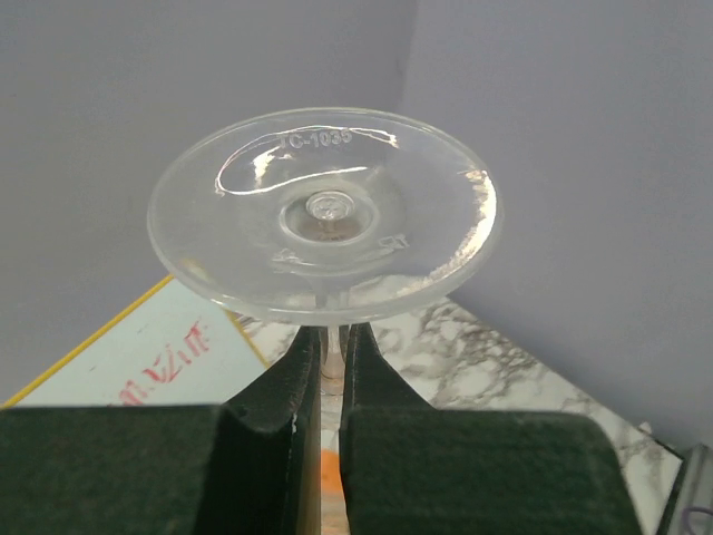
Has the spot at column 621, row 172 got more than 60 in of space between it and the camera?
No
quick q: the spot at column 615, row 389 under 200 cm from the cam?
Yes
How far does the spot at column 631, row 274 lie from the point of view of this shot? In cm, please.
Depth: 69.5 cm.
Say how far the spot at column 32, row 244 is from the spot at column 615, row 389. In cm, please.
I'd say 93.8 cm.
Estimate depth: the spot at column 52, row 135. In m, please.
0.428 m, roughly.
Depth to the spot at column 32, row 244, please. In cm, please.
47.6 cm.
